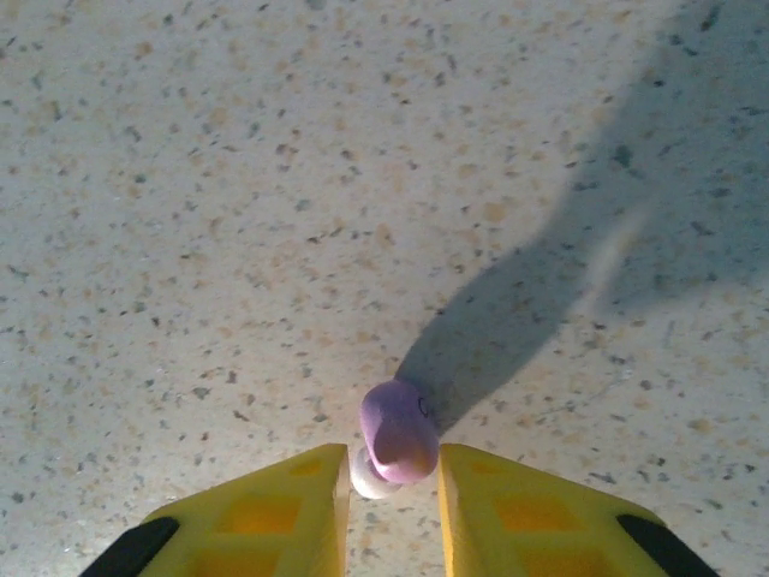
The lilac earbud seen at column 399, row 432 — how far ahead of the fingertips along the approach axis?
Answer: It's 7 mm.
